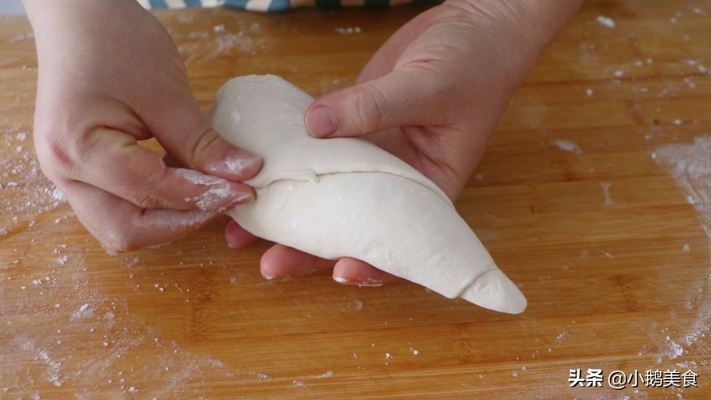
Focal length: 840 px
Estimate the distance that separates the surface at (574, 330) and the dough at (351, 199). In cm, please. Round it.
Around 13 cm
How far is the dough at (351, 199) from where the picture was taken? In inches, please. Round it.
Around 15 in
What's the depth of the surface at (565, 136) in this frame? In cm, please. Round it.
Around 49 cm
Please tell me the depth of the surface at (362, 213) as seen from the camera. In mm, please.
Around 376 mm
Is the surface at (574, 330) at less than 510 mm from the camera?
Yes
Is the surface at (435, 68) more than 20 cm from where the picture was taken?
Yes
